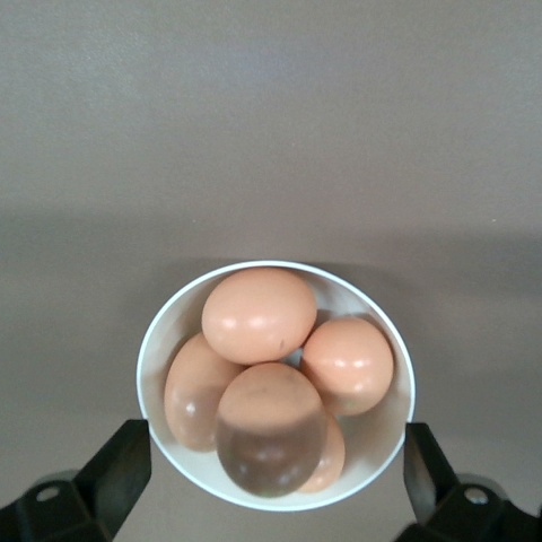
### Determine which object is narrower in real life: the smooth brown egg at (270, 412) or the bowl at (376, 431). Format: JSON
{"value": "smooth brown egg"}

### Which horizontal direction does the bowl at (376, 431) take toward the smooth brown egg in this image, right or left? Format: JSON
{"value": "left"}

